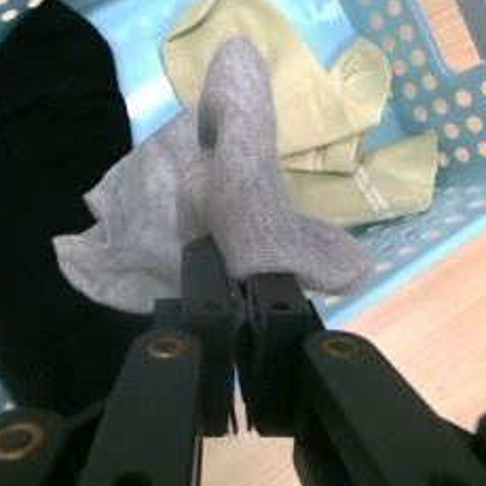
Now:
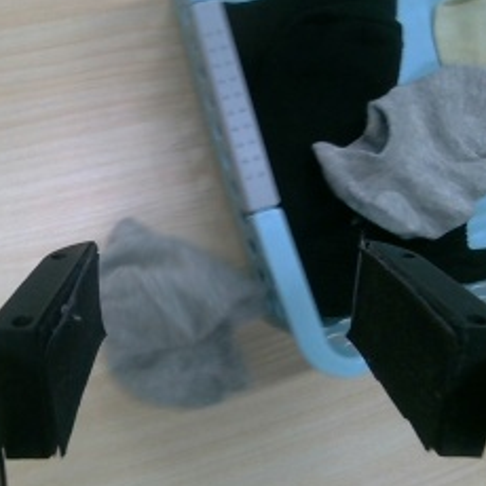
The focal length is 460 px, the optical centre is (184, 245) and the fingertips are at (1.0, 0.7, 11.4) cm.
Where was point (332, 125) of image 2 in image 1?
[70, 213]
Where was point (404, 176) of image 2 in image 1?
[146, 250]
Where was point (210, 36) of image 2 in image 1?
out of view
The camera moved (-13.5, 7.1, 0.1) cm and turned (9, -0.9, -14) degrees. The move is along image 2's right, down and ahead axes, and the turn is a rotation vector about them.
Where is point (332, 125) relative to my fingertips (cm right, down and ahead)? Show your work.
Same point in image 1: (70, 213)
Lens distortion: small
With the camera's turn undone = (70, 213) rotated by (-9, 0.9, 14) degrees = (80, 259)
Parallax in x = 80 - 332 = -252 px
Pixels from centre = 80 - 184 = -104 px
Depth = (focal length · move right - pixels from centre · move ahead) / parallax = (460 · (-13.5) - (-104) · 0.1) / (-252) = (-6210 - (-10.4)) / (-252) = -6199.6 / (-252) = 24.6 cm
Right of the camera = (x - centre x) · depth / focal length = (332 - 184) · 24.6 / 460 = 7.9 cm
Down from the camera = (y - centre y) · depth / focal length = (125 - 245) · 24.6 / 460 = -6.4 cm
Offset = (right, down, depth) - fingertips = (7.9, -6.4, 24.6) - (1.0, 0.7, 11.4) = (6.9, -7.1, 13.2) cm
Between the fingers? no
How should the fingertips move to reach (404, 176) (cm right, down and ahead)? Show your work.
Same point in image 1: (146, 250)
Lens distortion: small
With the camera's turn undone = (146, 250) rotated by (-9, 0.9, 14) degrees = (144, 314)
Parallax in x = 144 - 404 = -260 px
Pixels from centre = 144 - 184 = -40 px
Depth = (focal length · move right - pixels from centre · move ahead) / parallax = (460 · (-13.5) - (-40) · 0.1) / (-260) = (-6210 - (-4)) / (-260) = -6206 / (-260) = 23.9 cm
Right of the camera = (x - centre x) · depth / focal length = (404 - 184) · 23.9 / 460 = 11.4 cm
Down from the camera = (y - centre y) · depth / focal length = (176 - 245) · 23.9 / 460 = -3.6 cm
Offset = (right, down, depth) - fingertips = (11.4, -3.6, 23.9) - (1.0, 0.7, 11.4) = (10.4, -4.3, 12.5) cm
Between the fingers? no
